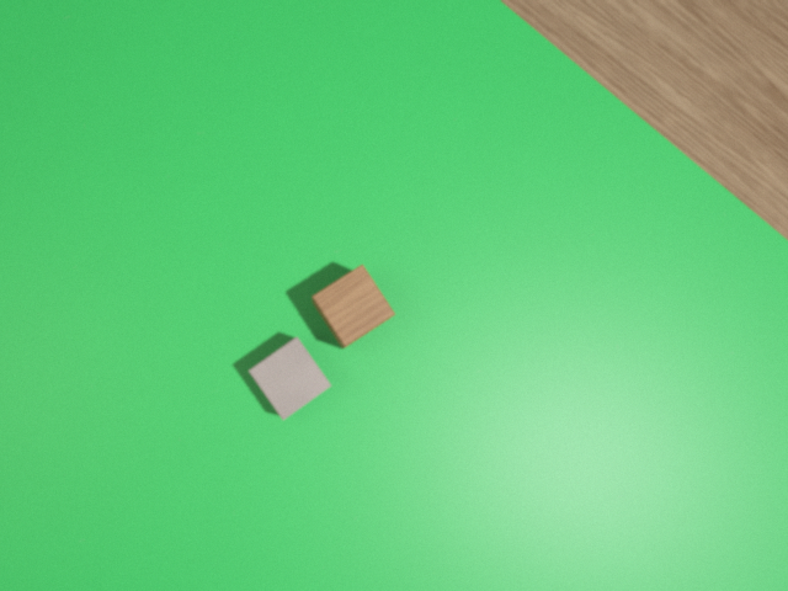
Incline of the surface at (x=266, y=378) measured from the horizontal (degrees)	0
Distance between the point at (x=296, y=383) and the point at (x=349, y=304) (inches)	2.9
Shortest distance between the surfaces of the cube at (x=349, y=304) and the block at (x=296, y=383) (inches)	1.0
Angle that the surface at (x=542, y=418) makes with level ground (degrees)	0
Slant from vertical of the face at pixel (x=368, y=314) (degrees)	90
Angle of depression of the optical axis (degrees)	81
